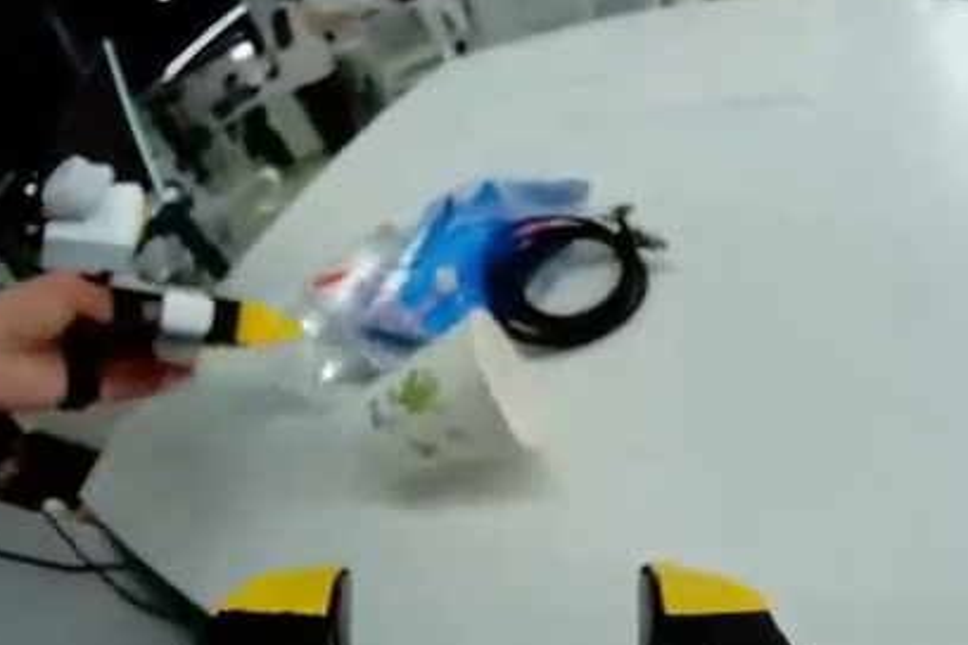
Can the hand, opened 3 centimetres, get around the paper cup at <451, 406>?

no

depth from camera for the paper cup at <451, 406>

22.6 centimetres

